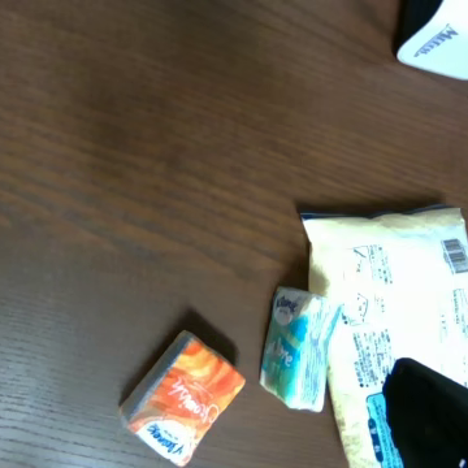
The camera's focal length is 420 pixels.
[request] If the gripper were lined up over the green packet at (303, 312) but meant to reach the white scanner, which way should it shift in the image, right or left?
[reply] Right.
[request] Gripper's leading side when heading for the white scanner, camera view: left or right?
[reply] Right.
